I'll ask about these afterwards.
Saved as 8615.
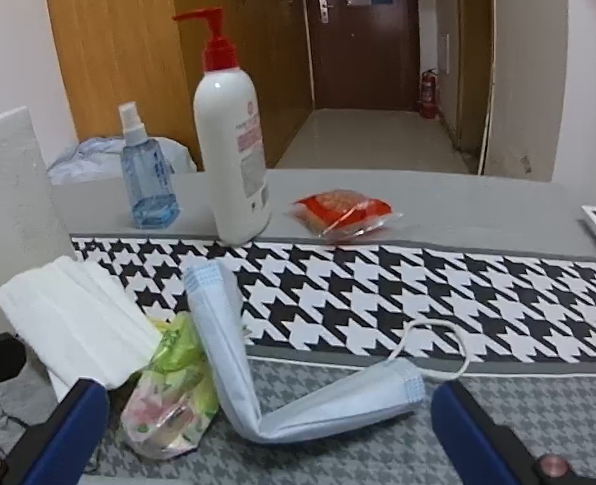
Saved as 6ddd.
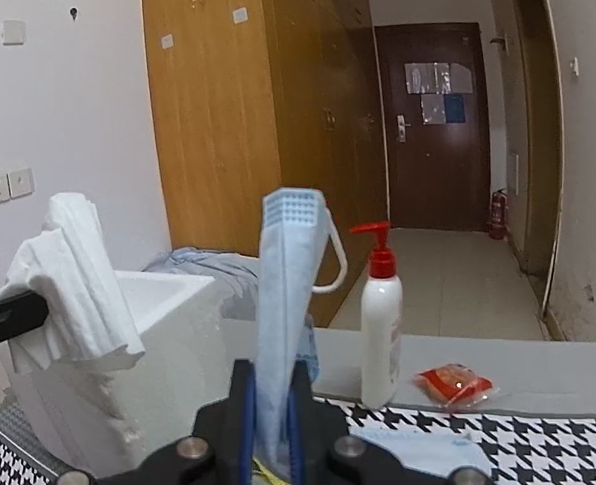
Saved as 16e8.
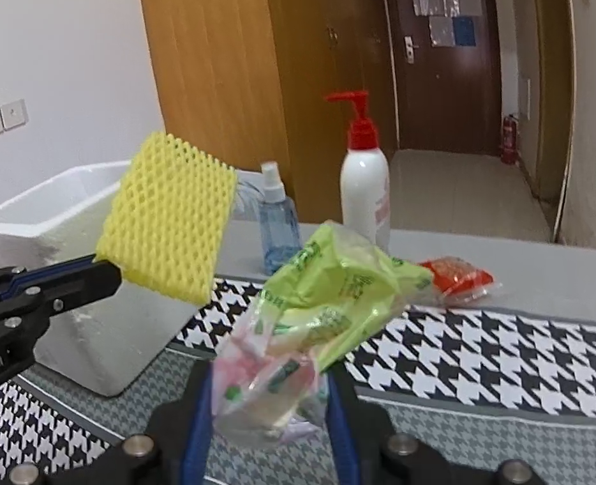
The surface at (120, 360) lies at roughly 0.293m from the camera.
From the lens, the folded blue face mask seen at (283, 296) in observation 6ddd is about 0.114m away.
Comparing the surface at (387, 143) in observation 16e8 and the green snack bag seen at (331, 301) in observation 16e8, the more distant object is the surface at (387, 143) in observation 16e8.
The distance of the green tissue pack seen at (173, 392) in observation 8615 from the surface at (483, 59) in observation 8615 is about 2.730m.
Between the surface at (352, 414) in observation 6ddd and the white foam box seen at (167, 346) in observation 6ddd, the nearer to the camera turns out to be the white foam box seen at (167, 346) in observation 6ddd.
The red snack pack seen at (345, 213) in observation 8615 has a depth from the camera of 0.321m.
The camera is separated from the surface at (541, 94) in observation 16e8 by 2.140m.
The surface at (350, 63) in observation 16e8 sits 2.178m from the camera.
